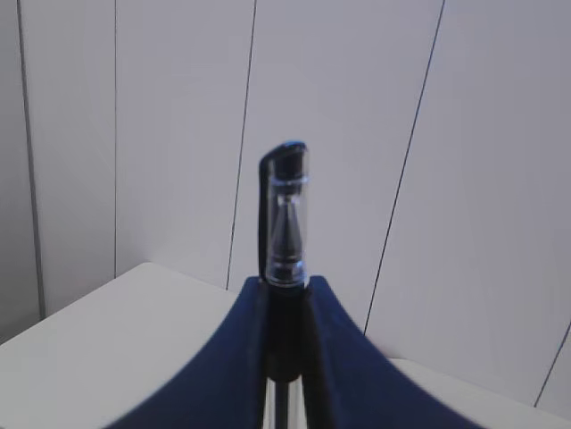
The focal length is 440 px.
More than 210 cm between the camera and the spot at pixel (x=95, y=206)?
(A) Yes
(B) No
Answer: (B)
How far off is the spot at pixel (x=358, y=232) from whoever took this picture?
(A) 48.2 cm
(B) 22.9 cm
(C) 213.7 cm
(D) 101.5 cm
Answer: (D)
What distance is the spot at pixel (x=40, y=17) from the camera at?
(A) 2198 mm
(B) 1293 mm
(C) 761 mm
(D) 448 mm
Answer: (B)
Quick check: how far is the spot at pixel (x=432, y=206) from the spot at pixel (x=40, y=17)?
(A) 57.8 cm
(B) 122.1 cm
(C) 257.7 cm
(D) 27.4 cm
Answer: (B)
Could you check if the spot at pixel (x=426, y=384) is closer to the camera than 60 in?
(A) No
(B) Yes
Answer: (B)
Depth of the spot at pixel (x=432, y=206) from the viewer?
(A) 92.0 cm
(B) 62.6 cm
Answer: (A)
